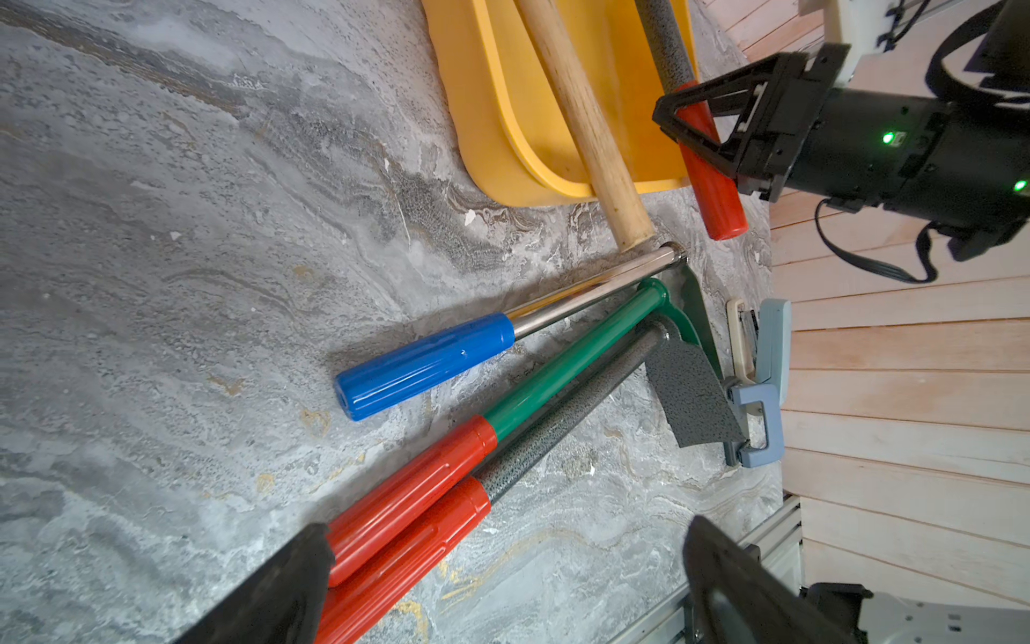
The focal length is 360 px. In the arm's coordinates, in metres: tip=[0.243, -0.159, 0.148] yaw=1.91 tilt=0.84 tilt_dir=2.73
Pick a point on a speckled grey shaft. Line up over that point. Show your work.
Speckled grey shaft: pixel (499, 475)
Spot straight below the gripper: (359, 448)
Gap right in the picture ≈ 0.079 m
Gap up in the picture ≈ -0.022 m
Picture right, in the arm's axes = (cos(yaw), sin(yaw)) = (cos(1.91), sin(1.91)) = (-0.333, 0.943)
Picture up, in the arm's axes = (-sin(yaw), cos(yaw)) = (-0.943, -0.333)
Move = gap right · picture right + gap up · picture up = 0.079 · (-0.333, 0.943) + (-0.022) · (-0.943, -0.333) = (-0.006, 0.082) m
Goal = tip + move = (0.243, -0.159) + (-0.006, 0.082) = (0.237, -0.077) m
Length of the move = √((-0.006)² + 0.082²) = 0.082 m
Lined up to begin with (within 0.02 m)? 0.082 ≥ 0.02, so no
